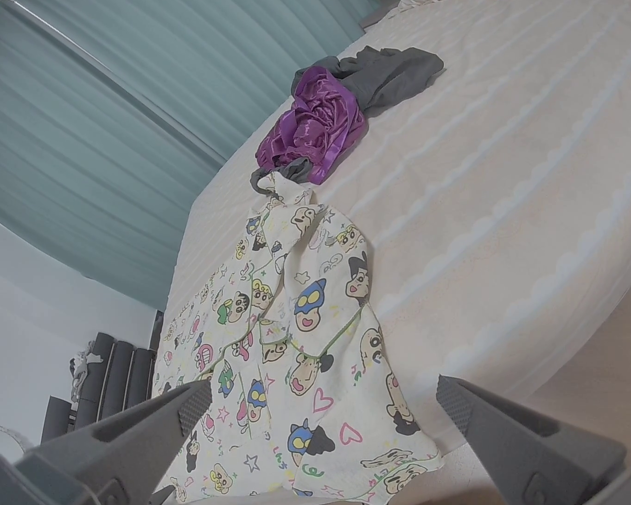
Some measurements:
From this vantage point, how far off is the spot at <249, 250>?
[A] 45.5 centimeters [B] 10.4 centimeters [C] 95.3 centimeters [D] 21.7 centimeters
A
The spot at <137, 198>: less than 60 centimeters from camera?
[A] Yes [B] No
B
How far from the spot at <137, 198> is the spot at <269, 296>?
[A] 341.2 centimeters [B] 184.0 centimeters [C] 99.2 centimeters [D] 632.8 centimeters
B
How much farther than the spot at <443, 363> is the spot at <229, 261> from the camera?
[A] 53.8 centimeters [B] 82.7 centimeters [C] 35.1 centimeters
C
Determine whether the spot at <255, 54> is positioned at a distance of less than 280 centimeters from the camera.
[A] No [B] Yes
B
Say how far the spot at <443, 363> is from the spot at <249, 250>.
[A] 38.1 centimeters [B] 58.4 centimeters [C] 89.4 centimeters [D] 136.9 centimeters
A
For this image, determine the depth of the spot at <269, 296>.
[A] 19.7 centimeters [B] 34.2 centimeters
B
